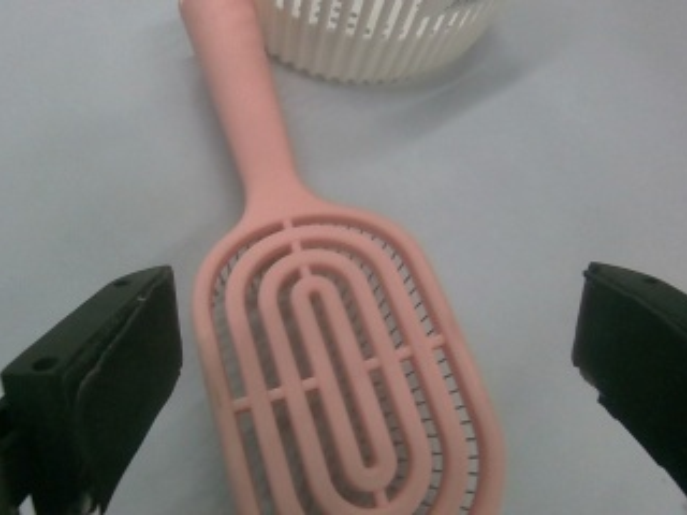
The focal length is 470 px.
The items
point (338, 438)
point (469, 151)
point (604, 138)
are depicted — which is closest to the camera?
point (338, 438)

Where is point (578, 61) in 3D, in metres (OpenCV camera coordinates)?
(0.137, -0.115, 0.274)

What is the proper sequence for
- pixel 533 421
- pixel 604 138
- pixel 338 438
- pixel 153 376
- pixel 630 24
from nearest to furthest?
pixel 153 376, pixel 338 438, pixel 533 421, pixel 604 138, pixel 630 24

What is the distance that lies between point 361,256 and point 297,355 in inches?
1.44

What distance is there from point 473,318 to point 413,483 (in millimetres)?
83

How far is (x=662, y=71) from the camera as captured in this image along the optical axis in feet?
0.944

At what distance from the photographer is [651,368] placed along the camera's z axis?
75 millimetres

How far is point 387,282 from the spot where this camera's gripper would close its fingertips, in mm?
29

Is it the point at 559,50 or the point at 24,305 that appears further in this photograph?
the point at 559,50

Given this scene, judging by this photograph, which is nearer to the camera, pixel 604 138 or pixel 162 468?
pixel 162 468

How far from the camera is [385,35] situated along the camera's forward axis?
19.2 cm

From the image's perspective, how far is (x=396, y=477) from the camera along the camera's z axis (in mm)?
121

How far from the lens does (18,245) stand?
0.510 ft

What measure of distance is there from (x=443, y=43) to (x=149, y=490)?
0.693ft

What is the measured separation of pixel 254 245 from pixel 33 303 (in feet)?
0.251

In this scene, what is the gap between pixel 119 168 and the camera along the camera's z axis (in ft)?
0.579

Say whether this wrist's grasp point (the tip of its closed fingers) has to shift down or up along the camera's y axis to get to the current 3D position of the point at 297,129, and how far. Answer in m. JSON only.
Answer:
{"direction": "up", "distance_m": 0.063}

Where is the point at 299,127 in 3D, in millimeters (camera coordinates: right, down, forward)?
(-20, -57, 205)

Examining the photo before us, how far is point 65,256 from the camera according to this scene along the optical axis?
0.158 m

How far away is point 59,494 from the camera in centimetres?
6.2

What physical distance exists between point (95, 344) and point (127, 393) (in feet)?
0.037

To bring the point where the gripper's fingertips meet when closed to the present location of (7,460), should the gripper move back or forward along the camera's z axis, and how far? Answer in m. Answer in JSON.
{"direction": "back", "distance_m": 0.056}

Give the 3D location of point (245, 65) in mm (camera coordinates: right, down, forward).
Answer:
(-37, -72, 174)

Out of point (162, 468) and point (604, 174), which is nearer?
point (162, 468)

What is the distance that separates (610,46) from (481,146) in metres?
0.137

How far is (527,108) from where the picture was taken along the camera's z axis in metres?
0.245

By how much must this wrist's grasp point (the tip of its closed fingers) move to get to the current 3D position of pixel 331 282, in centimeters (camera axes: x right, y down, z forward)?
(-1.1, 0.1, 3.0)
